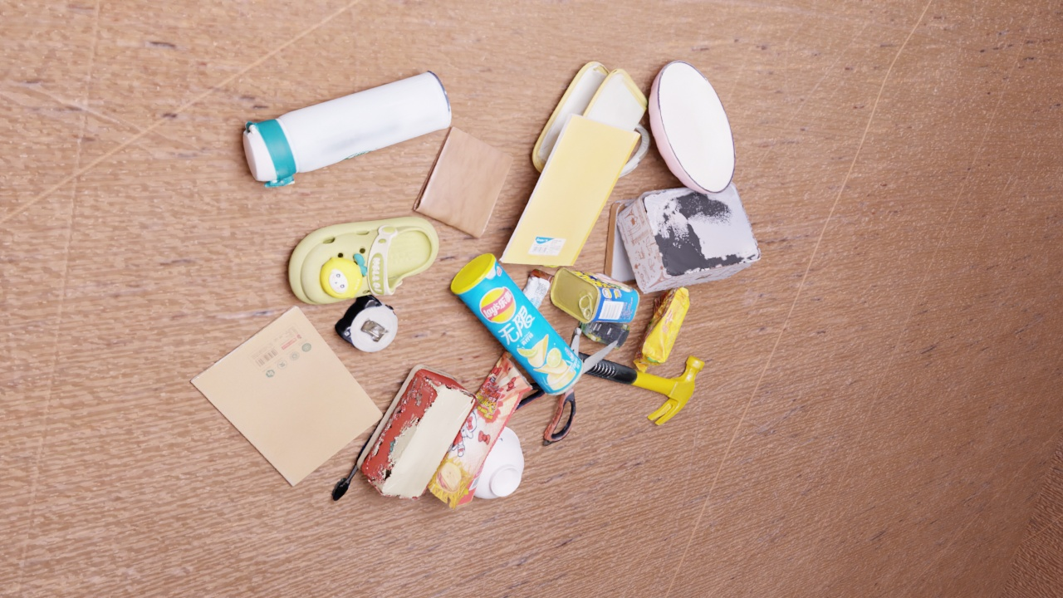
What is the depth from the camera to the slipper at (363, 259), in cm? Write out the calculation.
Edge pixels: (288, 269), (439, 248)
True span parallel to the image plane ≈ 18.1 cm
Span in pixels = √((439 − 288)² + (269 − 248)²) = 152 px
Focal length ≈ 760 px
Depth = focal length × true span ÷ span in pixels = 760 × 18.1 ÷ 152 = 90.5 cm
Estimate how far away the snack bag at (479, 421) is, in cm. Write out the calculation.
Edge pixels: (516, 367), (443, 501)
True span parallel to the image plane ≈ 21.2 cm
Span in pixels = √((516 − 443)² + (501 − 367)²) = 153 px
Depth = focal length × true span ÷ span in pixels = 760 × 21.2 ÷ 153 = 105.3 cm
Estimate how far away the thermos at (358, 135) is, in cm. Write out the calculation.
Edge pixels: (246, 160), (449, 101)
True span parallel to the image plane ≈ 23.3 cm
Span in pixels = √((449 − 246)² + (160 − 101)²) = 211 px
Depth = focal length × true span ÷ span in pixels = 760 × 23.3 ÷ 211 = 83.9 cm
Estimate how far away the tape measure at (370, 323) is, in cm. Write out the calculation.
Edge pixels: (387, 304), (353, 346)
True span parallel to the image plane ≈ 6.7 cm
Span in pixels = √((387 − 353)² + (346 − 304)²) = 54 px
Depth = focal length × true span ÷ span in pixels = 760 × 6.7 ÷ 54 = 94.3 cm
